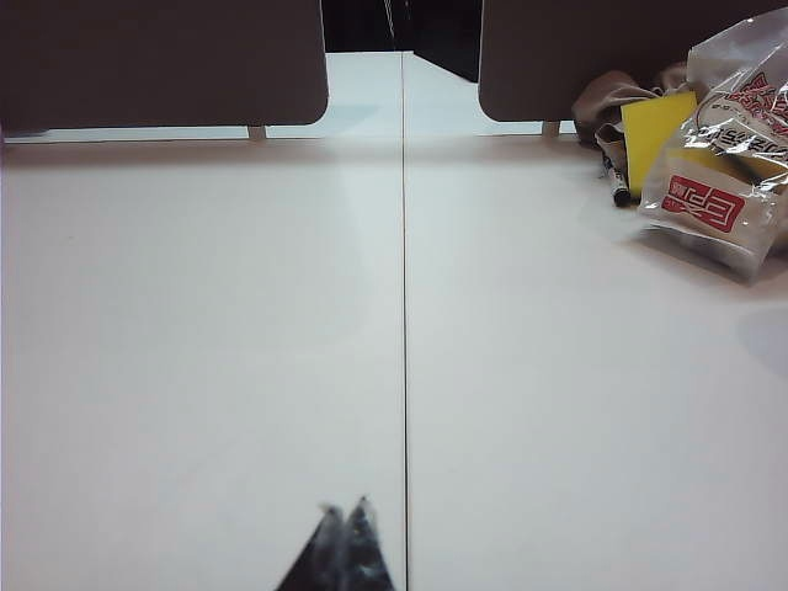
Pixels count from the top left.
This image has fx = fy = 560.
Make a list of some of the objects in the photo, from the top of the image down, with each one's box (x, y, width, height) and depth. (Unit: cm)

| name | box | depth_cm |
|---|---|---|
| clear plastic bag | [639, 9, 149, 268] | 43.4 |
| brown cloth | [573, 63, 115, 112] | 66.8 |
| yellow sponge | [622, 92, 75, 104] | 55.9 |
| black marker | [603, 154, 29, 53] | 55.9 |

